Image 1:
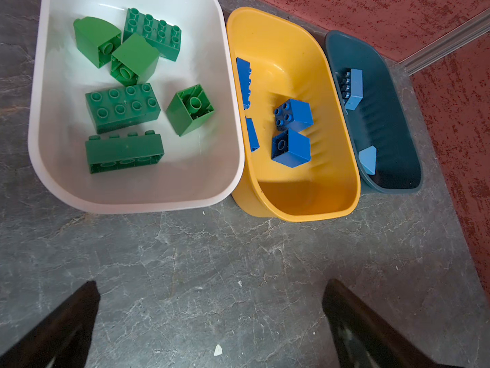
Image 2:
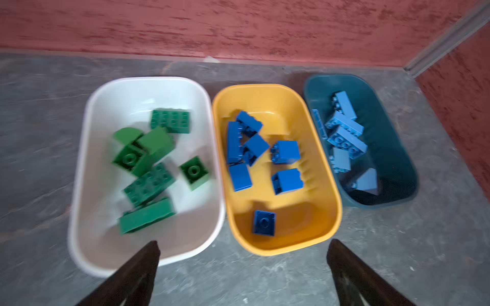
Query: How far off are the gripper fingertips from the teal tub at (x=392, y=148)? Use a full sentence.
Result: The separation between the fingertips and the teal tub at (x=392, y=148) measures 37 cm.
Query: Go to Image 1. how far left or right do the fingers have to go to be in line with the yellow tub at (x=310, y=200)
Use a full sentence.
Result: Taken left-right from the claw, the yellow tub at (x=310, y=200) is located 14 cm to the right.
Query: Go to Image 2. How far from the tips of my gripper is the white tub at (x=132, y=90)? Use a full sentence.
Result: The distance from the fingertips to the white tub at (x=132, y=90) is 29 cm.
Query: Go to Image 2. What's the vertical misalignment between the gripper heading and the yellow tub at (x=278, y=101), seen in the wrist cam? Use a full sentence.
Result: To line the gripper up with the yellow tub at (x=278, y=101) in its own frame, it must move 2 cm up.
